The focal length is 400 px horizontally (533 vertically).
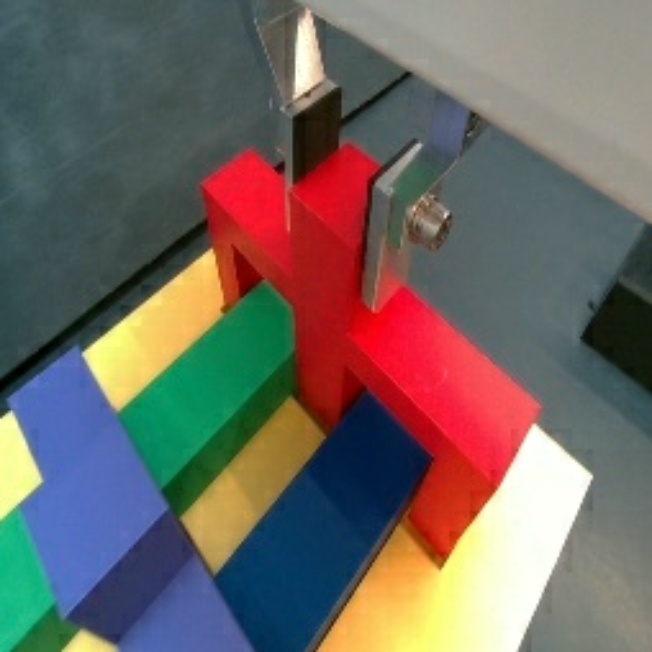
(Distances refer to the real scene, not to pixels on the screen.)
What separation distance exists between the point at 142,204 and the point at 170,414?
19.0cm

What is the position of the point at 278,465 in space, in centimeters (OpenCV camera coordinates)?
(-2.3, 5.1, 19.5)

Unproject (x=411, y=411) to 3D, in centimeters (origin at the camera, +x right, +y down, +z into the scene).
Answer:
(3.0, 2.2, 14.0)

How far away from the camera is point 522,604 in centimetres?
17.0

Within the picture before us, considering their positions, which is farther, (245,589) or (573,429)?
(573,429)

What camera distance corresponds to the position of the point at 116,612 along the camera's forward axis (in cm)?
11.0

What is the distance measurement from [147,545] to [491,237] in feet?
1.090

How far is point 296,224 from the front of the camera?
0.143 m

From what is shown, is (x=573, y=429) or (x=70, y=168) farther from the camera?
(x=70, y=168)

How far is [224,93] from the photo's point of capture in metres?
0.354

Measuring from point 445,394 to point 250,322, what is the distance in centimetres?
10.3

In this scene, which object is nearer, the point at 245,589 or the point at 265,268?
the point at 245,589

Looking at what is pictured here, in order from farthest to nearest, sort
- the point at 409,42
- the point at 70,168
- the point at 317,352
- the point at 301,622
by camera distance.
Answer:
the point at 70,168 > the point at 317,352 > the point at 301,622 > the point at 409,42

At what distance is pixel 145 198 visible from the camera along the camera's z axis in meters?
0.318

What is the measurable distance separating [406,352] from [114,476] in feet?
0.324

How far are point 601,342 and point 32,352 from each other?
1.339 ft

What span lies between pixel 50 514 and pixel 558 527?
0.658 ft

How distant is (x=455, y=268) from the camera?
336mm

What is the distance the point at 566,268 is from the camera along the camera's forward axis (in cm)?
33.9

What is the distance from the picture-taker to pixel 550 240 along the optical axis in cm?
35.6

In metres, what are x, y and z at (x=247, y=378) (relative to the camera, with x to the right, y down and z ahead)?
(-0.037, 0.018, 0.187)

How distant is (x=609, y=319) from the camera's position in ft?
0.924

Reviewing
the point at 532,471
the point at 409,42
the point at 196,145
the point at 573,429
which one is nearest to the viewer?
the point at 409,42
